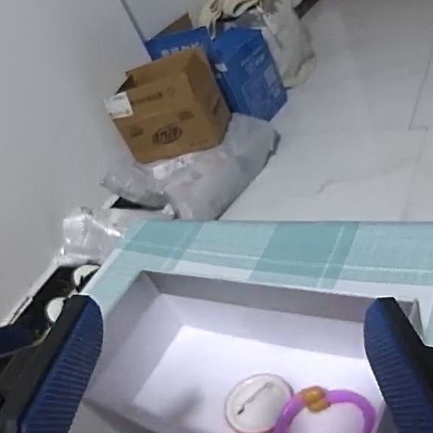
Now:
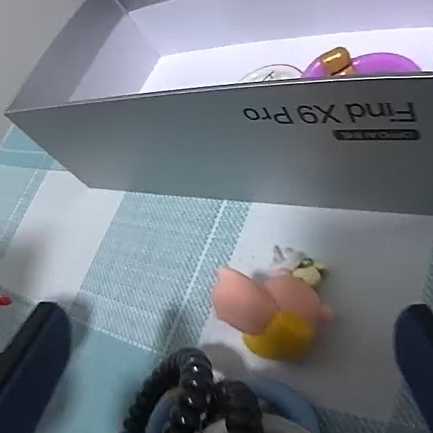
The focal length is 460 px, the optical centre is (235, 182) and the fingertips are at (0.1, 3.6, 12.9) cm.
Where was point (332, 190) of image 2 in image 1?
out of view
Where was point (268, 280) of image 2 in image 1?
out of view
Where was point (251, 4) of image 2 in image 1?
[259, 321]
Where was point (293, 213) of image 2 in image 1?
out of view
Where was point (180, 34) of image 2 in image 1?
[201, 317]
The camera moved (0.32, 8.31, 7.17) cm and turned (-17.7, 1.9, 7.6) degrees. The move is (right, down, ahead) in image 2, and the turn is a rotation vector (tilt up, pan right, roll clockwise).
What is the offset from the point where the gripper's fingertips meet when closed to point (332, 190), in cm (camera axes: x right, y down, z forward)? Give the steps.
In image 1: out of view, so can't triangulate
Depth ~ 14.8 cm
Right of the camera = (x - centre x) * depth / focal length = (332 - 235) * 14.8 / 460 = 3.1 cm
Down from the camera = (y - centre y) * depth / focal length = (190 - 182) * 14.8 / 460 = 0.3 cm
Offset = (right, down, depth) - fingertips = (3.1, 0.3, 14.8) - (0.1, 3.6, 12.9) = (3.0, -3.3, 1.9) cm
Would the fingertips close on that exact spot? no
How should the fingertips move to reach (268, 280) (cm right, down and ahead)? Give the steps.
In image 1: out of view, so can't triangulate
Depth ~ 13.7 cm
Right of the camera = (x - centre x) * depth / focal length = (268 - 235) * 13.7 / 460 = 1.0 cm
Down from the camera = (y - centre y) * depth / focal length = (280 - 182) * 13.7 / 460 = 2.9 cm
Offset = (right, down, depth) - fingertips = (1.0, 2.9, 13.7) - (0.1, 3.6, 12.9) = (0.9, -0.7, 0.8) cm
Would the fingertips close on that exact spot? maybe
